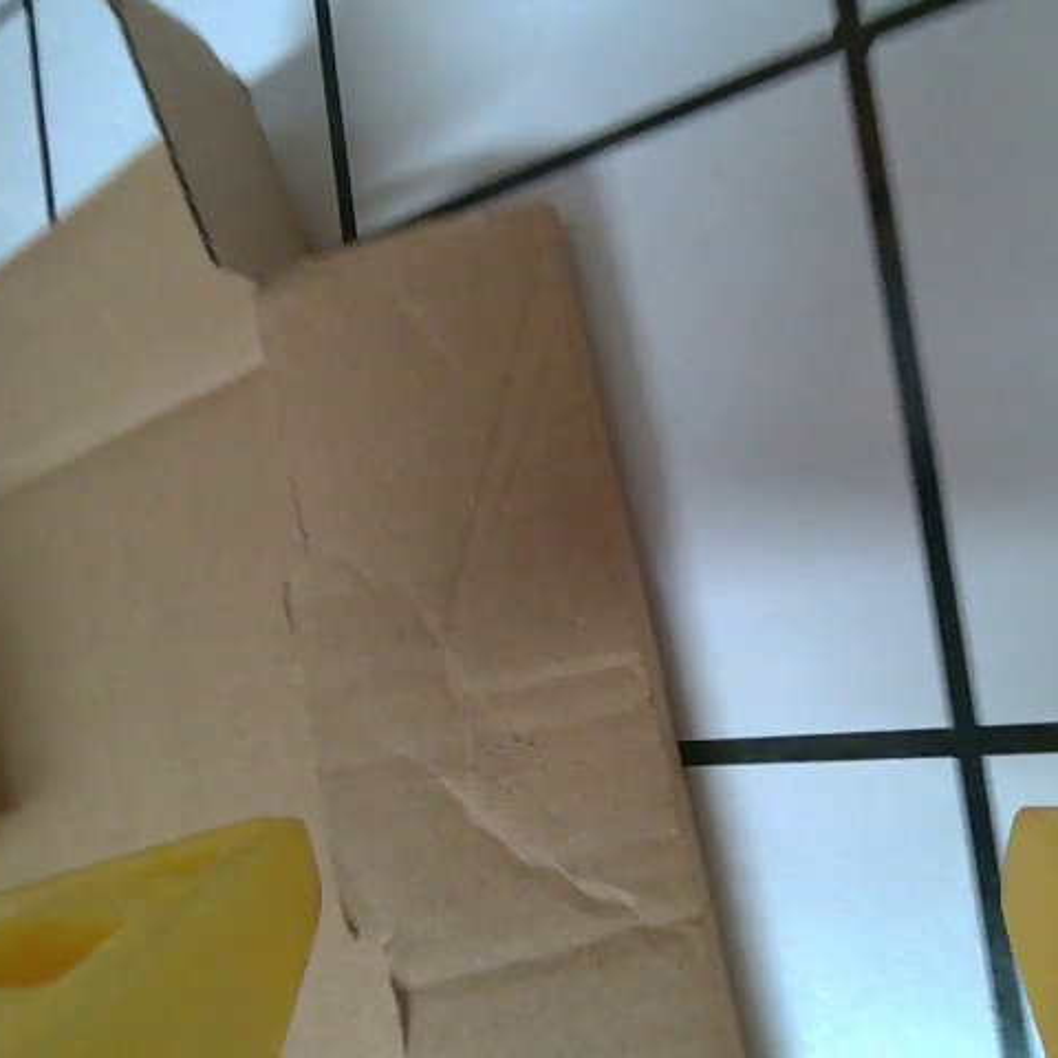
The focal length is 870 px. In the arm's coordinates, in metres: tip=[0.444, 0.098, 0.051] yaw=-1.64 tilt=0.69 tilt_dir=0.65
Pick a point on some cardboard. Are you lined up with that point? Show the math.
Cardboard: pixel (150, 671)
Spot straight below the gripper: (791, 776)
Error right in the image ≈ -0.155 m
Error up in the image ≈ 0.010 m
Image right, in the arm's axes = (cos(yaw), sin(yaw)) = (cos(-1.64), sin(-1.64)) = (-0.069, -0.998)
Image up, in the arm's axes = (-sin(yaw), cos(yaw)) = (0.998, -0.069)
Move = error right × image right + error up × image up = -0.155 × (-0.069, -0.998) + 0.010 × (0.998, -0.069) = (0.021, 0.154) m
New position = tip + move = (0.444, 0.098) + (0.021, 0.154) = (0.465, 0.252) m
Distance to move = √(0.021² + 0.154²) = 0.155 m
Lined up (within 0.02 m)? 0.155 ≥ 0.02, so no
